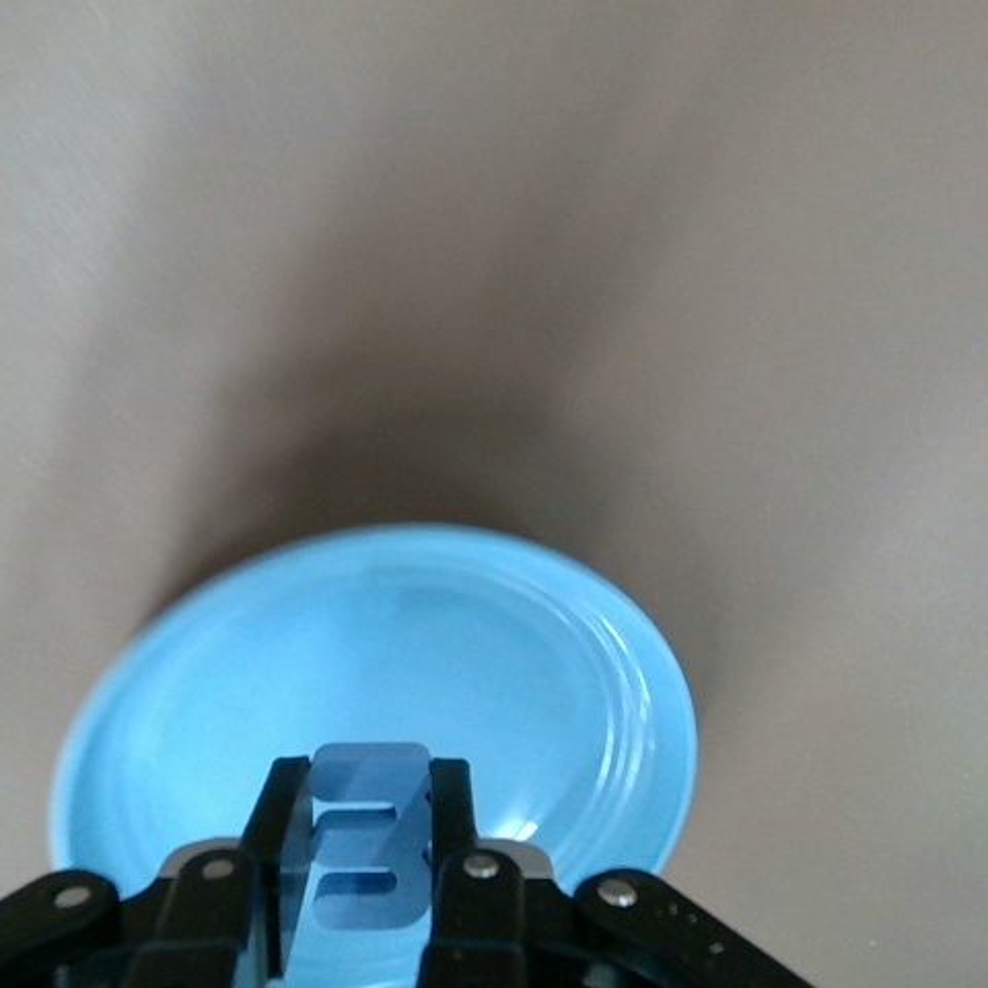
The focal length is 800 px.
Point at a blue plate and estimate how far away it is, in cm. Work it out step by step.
Location: (468, 643)
Opposite edges: (84, 711), (691, 706)
Size in pixels = sqrt((691 - 84)^2 + (711 - 706)^2) = 607 px
Actual size: about 17.8 cm
Depth = focal length * actual size / size in pixels = 800 * 17.8 / 607 = 23.5 cm
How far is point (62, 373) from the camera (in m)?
0.204
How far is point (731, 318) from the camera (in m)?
0.233
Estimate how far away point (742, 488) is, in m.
0.254
